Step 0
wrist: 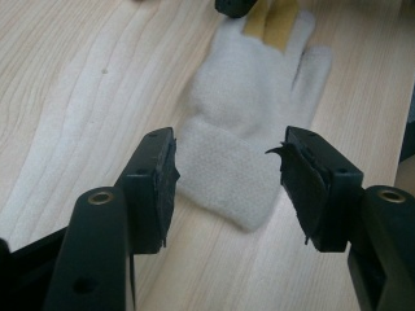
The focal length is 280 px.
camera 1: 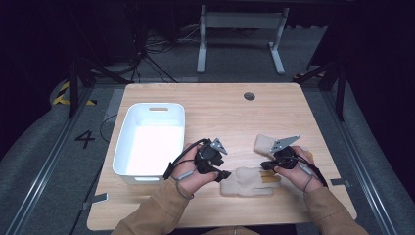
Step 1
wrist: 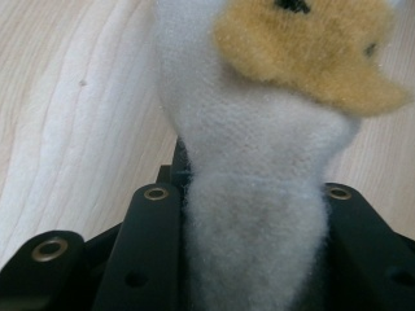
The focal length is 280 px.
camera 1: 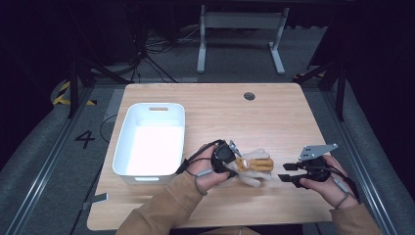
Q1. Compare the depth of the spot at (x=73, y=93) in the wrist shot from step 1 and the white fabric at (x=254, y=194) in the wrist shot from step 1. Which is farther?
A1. Looks like the spot at (x=73, y=93) in the wrist shot from step 1.

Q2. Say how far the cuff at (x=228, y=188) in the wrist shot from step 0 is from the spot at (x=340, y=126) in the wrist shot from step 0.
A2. About 108 millimeters apart.

